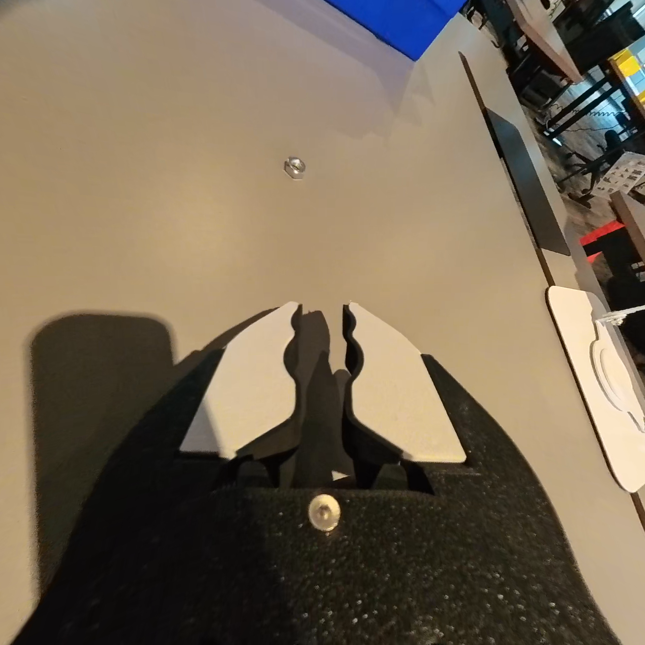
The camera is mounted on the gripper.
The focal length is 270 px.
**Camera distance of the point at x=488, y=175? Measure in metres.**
0.354 metres, roughly.

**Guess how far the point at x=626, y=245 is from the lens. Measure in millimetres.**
I'd estimate 1206 millimetres.

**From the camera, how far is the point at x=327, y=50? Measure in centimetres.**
The depth is 26.5 centimetres.

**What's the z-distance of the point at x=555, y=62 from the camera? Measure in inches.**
About 67.0 inches from the camera.

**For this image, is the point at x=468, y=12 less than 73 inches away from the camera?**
Nope

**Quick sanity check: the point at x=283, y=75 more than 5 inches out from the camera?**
Yep

